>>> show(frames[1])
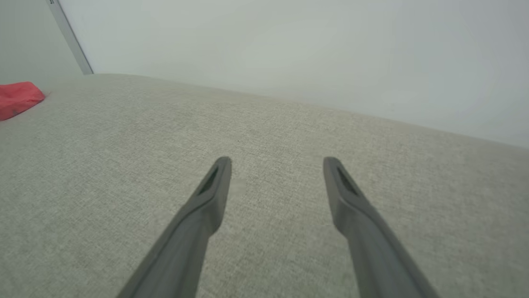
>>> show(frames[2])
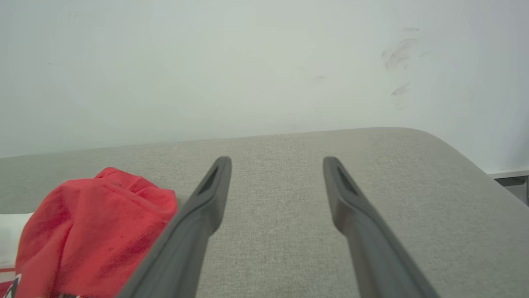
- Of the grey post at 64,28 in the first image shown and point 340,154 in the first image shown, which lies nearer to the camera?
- point 340,154 in the first image shown
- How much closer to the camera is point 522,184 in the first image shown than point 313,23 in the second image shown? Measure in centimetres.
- 35 centimeters
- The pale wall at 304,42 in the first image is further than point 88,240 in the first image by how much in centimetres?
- 26 centimeters
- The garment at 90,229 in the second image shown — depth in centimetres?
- 19 centimeters
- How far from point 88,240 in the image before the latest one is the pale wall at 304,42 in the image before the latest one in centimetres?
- 41 centimeters
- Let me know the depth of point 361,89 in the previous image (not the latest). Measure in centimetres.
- 41 centimeters
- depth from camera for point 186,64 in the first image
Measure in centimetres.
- 59 centimeters
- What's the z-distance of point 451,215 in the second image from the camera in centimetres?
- 26 centimeters
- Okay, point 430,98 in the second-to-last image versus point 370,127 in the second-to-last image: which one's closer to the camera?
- point 370,127 in the second-to-last image
